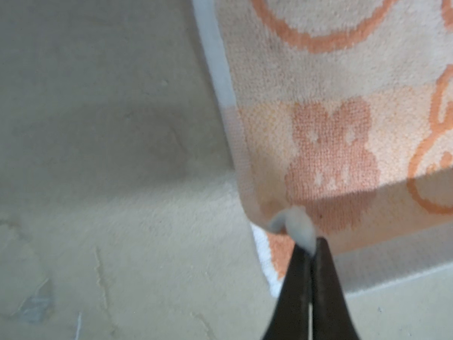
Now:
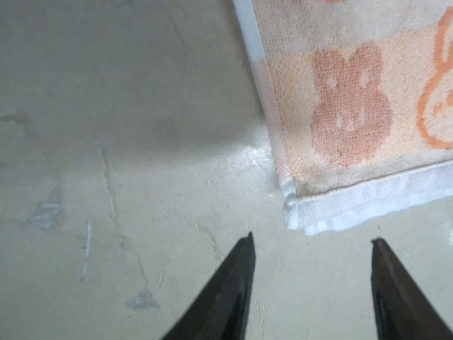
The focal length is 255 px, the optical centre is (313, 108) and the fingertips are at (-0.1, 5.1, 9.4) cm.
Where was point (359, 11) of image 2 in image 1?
[347, 64]
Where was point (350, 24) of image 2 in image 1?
[336, 76]
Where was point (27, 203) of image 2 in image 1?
[16, 298]
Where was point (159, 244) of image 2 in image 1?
[152, 331]
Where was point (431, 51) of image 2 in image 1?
[427, 109]
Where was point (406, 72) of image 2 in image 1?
[397, 130]
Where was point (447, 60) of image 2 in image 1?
[444, 120]
